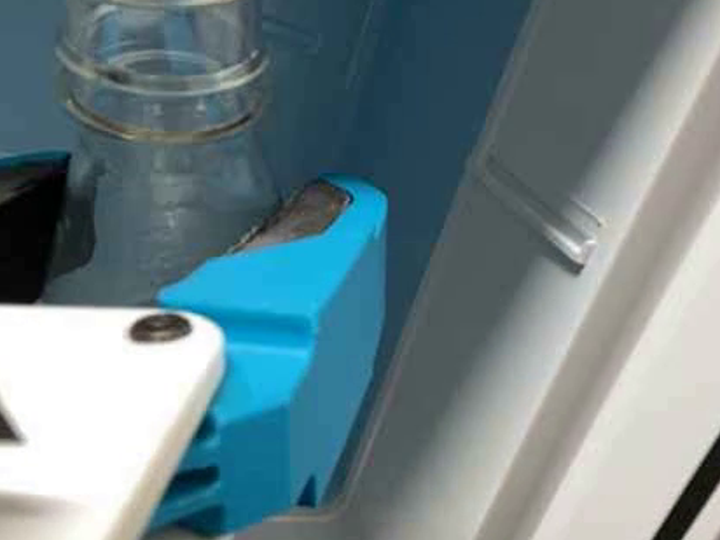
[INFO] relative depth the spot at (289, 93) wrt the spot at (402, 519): 0.095 m.
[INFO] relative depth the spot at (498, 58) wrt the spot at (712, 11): 0.076 m.
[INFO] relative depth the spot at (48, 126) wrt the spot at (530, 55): 0.084 m.
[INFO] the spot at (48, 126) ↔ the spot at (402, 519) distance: 0.215 m.
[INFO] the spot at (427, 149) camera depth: 0.289 m.
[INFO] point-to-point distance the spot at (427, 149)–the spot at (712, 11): 0.122 m.
